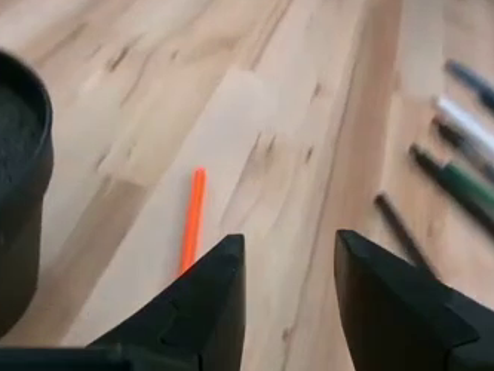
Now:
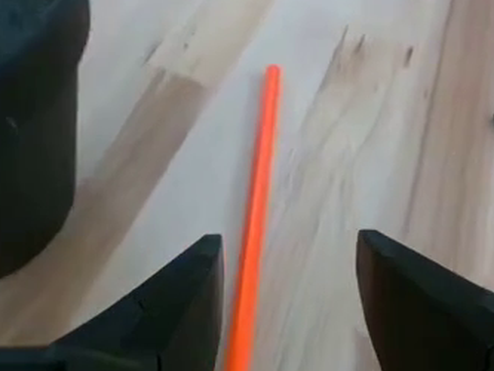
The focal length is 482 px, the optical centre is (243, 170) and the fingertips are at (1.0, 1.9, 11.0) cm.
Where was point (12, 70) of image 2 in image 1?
[6, 204]
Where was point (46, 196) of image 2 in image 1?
[18, 284]
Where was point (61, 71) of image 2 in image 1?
[36, 199]
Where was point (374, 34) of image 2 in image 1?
[282, 138]
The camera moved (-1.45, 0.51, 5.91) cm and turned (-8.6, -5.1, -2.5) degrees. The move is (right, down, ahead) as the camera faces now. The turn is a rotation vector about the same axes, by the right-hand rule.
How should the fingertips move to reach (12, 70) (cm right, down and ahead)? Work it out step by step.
Match in image 1: (6, 204)
Lens distortion: small
With the camera's turn undone = (6, 204) rotated by (8.6, 5.1, 2.5) degrees = (57, 122)
Disparity in y = 122 - 70 = 52 px
Pixels from centre = 122 - 170 = -48 px
Depth = (focal length · move down - pixels from centre · move ahead) / disparity = (482 · 0.51 - (-48) · 5.91) / 52 = (245.82 - (-283.68)) / 52 = 529.5 / 52 = 10.2 cm
Right of the camera = (x - centre x) · depth / focal length = (12 - 243) · 10.2 / 482 = -4.9 cm
Down from the camera = (y - centre y) · depth / focal length = (70 - 170) · 10.2 / 482 = -2.1 cm
Offset = (right, down, depth) - fingertips = (-4.9, -2.1, 10.2) - (1.0, 1.9, 11.0) = (-5.9, -4.0, -0.8) cm
If I closed now, would that point be between the fingertips? no
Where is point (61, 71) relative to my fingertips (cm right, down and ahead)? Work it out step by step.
Match in image 1: (36, 199)
Lens distortion: small
With the camera's turn undone = (36, 199) rotated by (8.6, 5.1, 2.5) degrees = (85, 119)
Disparity in y = 119 - 71 = 48 px
Pixels from centre = 119 - 170 = -51 px
Depth = (focal length · move down - pixels from centre · move ahead) / disparity = (482 · 0.51 - (-51) · 5.91) / 48 = (245.82 - (-301.41)) / 48 = 547.23 / 48 = 11.4 cm
Right of the camera = (x - centre x) · depth / focal length = (61 - 243) · 11.4 / 482 = -4.3 cm
Down from the camera = (y - centre y) · depth / focal length = (71 - 170) · 11.4 / 482 = -2.3 cm
Offset = (right, down, depth) - fingertips = (-4.3, -2.3, 11.4) - (1.0, 1.9, 11.0) = (-5.3, -4.2, 0.4) cm
If I closed now, would that point be between the fingertips? no
